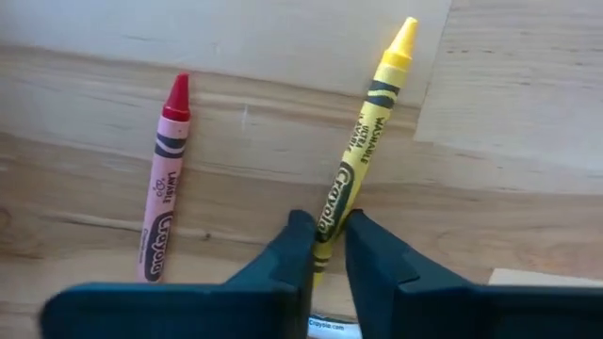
Prompt: How far is the spot at pixel (x=457, y=42) from where the picture was taken in centimetres? Just the number.
Response: 8.4

Prompt: depth from camera for the spot at pixel (x=104, y=133)
Use centimetres. Just the number.
Response: 9.3

Prompt: how far is it the spot at pixel (x=243, y=277) to the spot at pixel (x=371, y=21)
Use centimetres. Just the number.
Response: 7.2

Prompt: i need the depth for the yellow crayon at (x=363, y=146)
Use centimetres. Just the number.
Response: 9.2

Prompt: Report the depth value at the spot at pixel (x=280, y=125). Use centimetres. Just the number.
Response: 9.2

